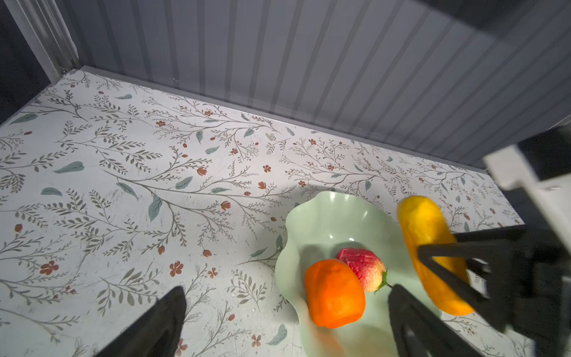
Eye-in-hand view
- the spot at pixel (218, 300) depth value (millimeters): 256
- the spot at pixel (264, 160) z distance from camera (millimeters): 409
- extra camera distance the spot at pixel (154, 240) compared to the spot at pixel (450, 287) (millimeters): 78
